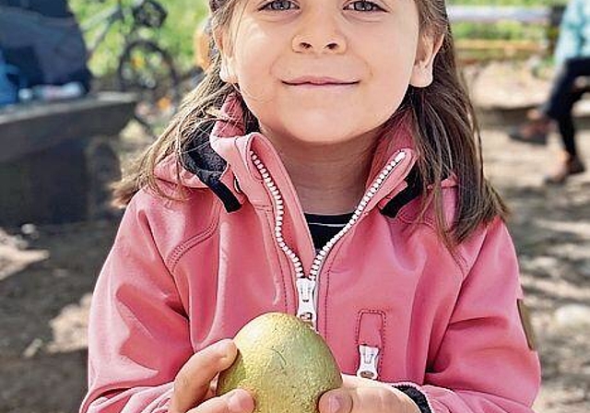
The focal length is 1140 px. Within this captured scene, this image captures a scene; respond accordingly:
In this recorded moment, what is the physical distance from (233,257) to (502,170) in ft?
23.0

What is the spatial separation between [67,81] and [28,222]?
861mm

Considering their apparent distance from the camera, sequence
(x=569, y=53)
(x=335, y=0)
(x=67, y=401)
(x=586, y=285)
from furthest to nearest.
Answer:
(x=569, y=53), (x=586, y=285), (x=67, y=401), (x=335, y=0)

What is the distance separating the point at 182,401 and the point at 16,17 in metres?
5.14

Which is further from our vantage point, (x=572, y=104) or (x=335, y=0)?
(x=572, y=104)

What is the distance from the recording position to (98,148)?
24.1 feet

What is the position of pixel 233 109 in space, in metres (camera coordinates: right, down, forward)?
(-0.11, -0.17, 1.98)

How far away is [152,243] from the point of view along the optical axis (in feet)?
6.07

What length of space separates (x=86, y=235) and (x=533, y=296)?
2.57 meters

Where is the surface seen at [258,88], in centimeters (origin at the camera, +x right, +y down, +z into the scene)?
(-6, -18, 176)

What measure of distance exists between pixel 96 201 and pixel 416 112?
5.23 meters

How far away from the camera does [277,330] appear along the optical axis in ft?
5.11

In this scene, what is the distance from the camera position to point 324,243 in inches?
72.9

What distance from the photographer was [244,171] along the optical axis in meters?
1.79

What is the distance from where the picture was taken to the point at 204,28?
3.19 meters

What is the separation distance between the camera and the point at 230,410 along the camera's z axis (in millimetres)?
1508

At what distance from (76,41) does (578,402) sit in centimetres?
358

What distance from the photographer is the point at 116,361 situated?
1.82 metres

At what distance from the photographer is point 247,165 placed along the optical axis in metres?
1.79

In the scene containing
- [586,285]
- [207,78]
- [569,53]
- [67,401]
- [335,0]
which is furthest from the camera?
[569,53]

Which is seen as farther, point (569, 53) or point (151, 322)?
point (569, 53)

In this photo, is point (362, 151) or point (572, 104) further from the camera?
point (572, 104)

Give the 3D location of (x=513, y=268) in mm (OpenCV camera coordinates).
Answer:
(367, 104, 1912)
